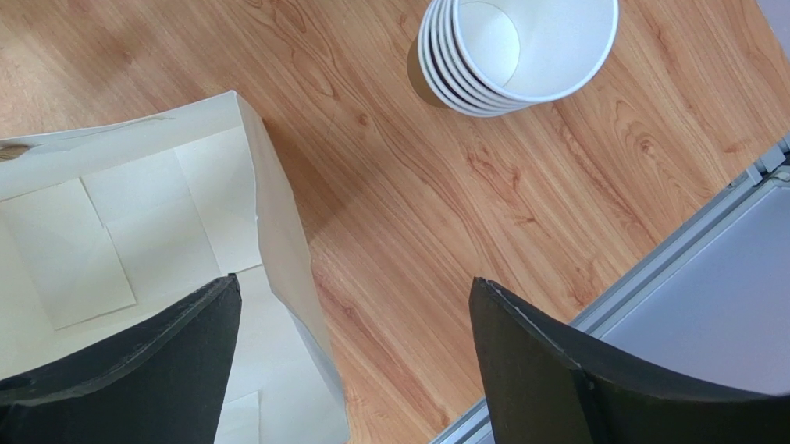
end effector to the paper bag located at (51, 233) axial (cm) = 16.2
the paper bag located at (51, 233) left/right of gripper = left
